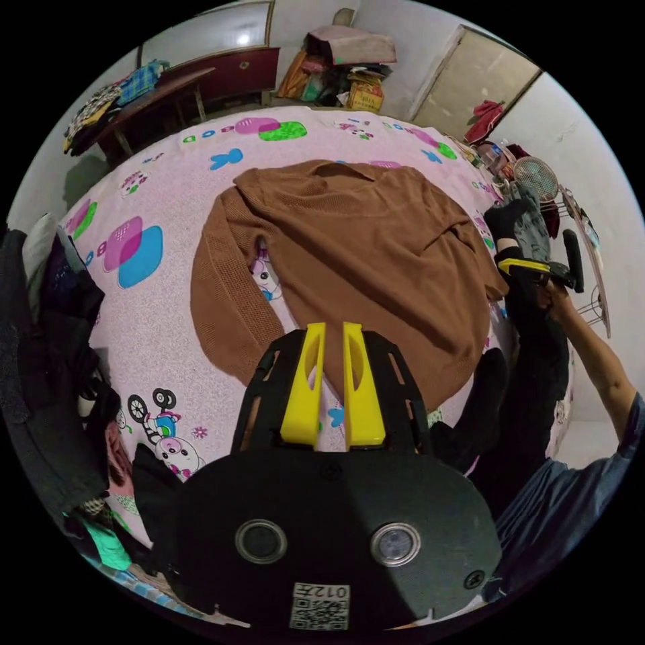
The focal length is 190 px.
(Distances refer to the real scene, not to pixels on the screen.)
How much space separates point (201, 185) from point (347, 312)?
0.441m

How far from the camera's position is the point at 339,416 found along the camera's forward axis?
11.63 inches

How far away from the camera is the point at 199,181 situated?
306 mm

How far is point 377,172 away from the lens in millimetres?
377

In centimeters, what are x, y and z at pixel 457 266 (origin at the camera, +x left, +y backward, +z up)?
(-30.4, -36.6, 14.1)

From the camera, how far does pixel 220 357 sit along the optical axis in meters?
0.271

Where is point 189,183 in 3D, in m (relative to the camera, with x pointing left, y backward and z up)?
(0.326, -0.302, 0.342)

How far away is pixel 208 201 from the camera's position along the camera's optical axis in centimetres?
30.5

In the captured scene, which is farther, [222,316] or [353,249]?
[353,249]

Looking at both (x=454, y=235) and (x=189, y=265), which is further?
(x=454, y=235)

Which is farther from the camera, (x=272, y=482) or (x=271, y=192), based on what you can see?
(x=271, y=192)

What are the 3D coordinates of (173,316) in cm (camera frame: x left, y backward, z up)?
(26.8, -26.9, 1.8)

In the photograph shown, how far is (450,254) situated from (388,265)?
182mm

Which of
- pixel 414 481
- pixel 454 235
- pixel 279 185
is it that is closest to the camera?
pixel 414 481

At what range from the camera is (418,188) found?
1.247ft

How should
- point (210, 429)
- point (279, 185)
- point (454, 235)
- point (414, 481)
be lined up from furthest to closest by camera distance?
point (454, 235), point (279, 185), point (210, 429), point (414, 481)

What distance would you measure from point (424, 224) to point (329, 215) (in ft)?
0.726

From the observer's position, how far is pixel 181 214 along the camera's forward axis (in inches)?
11.45

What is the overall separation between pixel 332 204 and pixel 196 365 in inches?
15.13

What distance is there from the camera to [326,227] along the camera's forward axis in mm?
316

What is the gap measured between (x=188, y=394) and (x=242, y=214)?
32.3cm

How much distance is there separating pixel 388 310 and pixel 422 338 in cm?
8.6

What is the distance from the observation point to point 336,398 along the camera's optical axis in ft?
0.957
